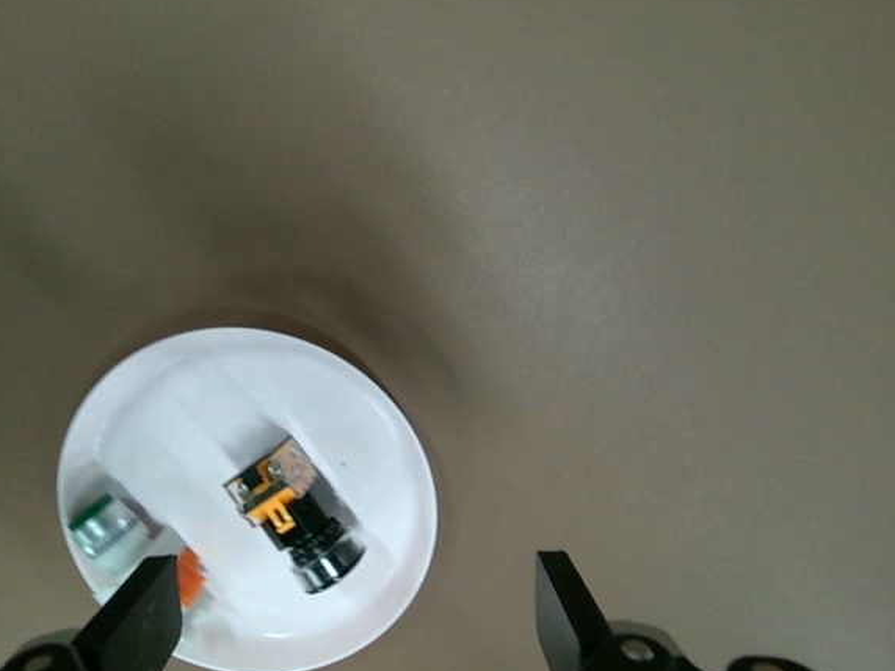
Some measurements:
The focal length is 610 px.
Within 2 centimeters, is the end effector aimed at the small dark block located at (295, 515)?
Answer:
No.
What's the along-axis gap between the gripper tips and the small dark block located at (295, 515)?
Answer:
Looking down the gripper's axis, the fingertips are behind the small dark block located at (295, 515) by 10.5 centimeters.
